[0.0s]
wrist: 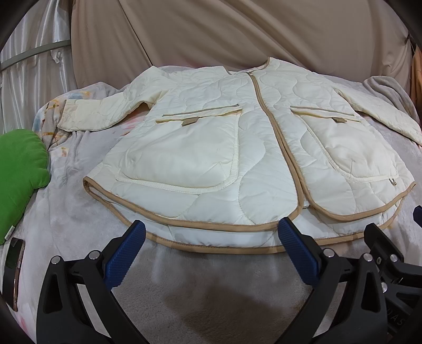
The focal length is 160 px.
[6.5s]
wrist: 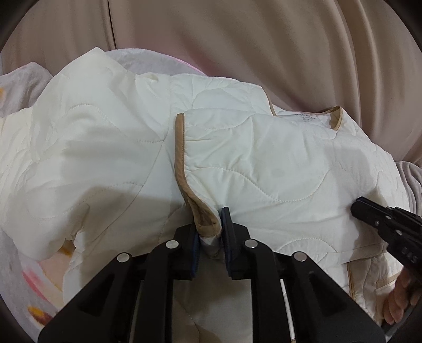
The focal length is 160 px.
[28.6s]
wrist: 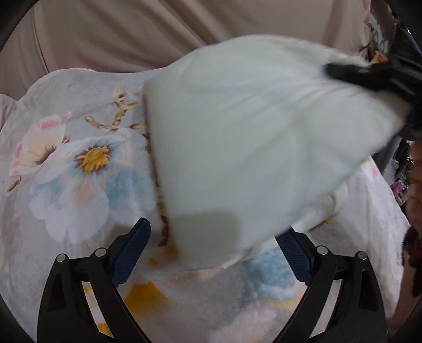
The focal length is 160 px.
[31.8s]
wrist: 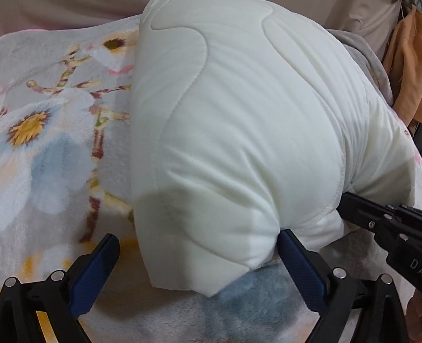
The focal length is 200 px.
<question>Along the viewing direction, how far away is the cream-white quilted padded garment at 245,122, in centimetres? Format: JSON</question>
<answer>{"answer_cm": 7.6}</answer>
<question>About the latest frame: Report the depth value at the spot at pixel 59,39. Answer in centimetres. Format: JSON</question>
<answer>{"answer_cm": 26.6}</answer>
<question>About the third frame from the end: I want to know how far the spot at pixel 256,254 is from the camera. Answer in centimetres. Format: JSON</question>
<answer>{"answer_cm": 6.7}</answer>
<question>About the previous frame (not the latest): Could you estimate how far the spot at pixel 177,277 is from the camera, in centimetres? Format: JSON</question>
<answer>{"answer_cm": 13.5}</answer>
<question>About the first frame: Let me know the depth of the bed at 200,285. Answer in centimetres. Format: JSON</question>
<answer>{"answer_cm": 11.0}</answer>
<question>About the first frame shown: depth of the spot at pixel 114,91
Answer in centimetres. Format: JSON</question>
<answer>{"answer_cm": 58.2}</answer>
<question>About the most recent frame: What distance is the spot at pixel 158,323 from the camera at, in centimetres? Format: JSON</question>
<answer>{"answer_cm": 9.0}</answer>
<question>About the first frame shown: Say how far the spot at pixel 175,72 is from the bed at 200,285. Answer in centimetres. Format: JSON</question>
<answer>{"answer_cm": 62.3}</answer>
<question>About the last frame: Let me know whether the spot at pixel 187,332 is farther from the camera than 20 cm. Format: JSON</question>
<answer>{"answer": false}</answer>
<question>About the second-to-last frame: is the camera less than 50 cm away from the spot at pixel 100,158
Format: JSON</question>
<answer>{"answer": true}</answer>
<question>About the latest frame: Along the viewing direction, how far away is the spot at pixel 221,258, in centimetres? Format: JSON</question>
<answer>{"answer_cm": 8.0}</answer>
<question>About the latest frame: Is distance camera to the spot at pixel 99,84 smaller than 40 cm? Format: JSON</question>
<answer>{"answer": true}</answer>
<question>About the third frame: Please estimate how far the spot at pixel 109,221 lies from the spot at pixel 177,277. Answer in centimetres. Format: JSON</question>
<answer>{"answer_cm": 10.1}</answer>
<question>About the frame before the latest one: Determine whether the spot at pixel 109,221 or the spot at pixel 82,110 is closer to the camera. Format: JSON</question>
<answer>{"answer": "spot at pixel 109,221"}</answer>
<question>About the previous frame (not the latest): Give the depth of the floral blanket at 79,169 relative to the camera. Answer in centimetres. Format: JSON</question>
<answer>{"answer_cm": 19.2}</answer>
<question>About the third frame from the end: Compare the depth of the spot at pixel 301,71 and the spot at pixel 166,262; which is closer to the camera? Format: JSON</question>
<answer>{"answer": "spot at pixel 166,262"}</answer>
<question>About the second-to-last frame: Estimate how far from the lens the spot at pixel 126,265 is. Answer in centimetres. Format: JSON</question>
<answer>{"answer_cm": 7.0}</answer>
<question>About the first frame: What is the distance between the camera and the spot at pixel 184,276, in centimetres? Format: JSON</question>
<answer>{"answer_cm": 11.7}</answer>
